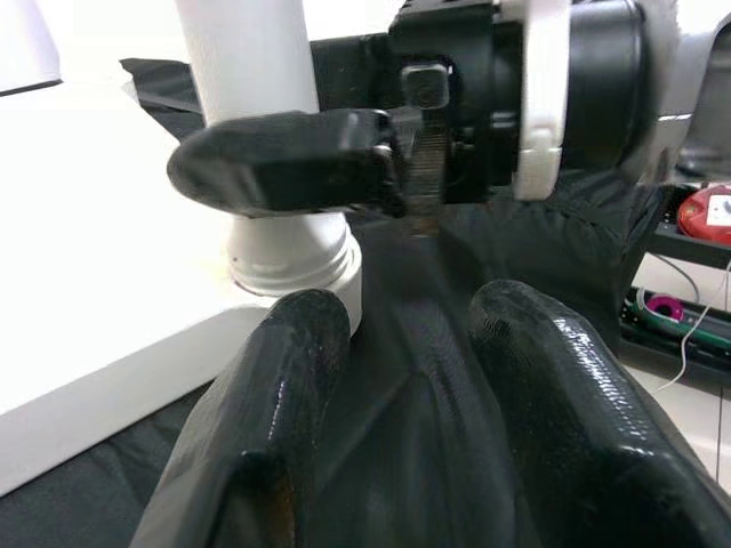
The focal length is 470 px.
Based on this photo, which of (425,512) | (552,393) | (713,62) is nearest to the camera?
(552,393)

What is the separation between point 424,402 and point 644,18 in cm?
14.4

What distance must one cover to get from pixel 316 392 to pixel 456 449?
12.2 cm

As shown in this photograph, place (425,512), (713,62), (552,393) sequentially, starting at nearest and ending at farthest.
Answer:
(552,393) < (713,62) < (425,512)

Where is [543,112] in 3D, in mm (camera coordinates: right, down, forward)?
(41, -39, 111)

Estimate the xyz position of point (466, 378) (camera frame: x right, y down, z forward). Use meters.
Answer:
(0.040, 0.043, 0.193)

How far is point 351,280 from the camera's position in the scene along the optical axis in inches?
6.81

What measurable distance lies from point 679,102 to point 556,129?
0.027 metres

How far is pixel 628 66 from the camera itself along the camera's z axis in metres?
0.108

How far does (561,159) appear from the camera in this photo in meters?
0.122

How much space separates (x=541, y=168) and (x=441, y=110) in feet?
0.095

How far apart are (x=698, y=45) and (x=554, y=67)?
2.9cm

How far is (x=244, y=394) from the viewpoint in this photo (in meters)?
0.062

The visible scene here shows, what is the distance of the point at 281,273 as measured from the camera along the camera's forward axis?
152 mm

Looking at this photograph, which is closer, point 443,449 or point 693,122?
point 693,122

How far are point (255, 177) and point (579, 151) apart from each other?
82 millimetres

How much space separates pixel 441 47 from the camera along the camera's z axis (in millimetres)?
113

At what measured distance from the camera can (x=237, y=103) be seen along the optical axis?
12.1 centimetres

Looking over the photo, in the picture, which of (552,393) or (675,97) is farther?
(675,97)

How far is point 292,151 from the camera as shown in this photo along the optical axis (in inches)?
3.94

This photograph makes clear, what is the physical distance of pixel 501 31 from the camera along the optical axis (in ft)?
0.365

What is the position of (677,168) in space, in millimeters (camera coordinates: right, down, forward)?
(79, -27, 118)
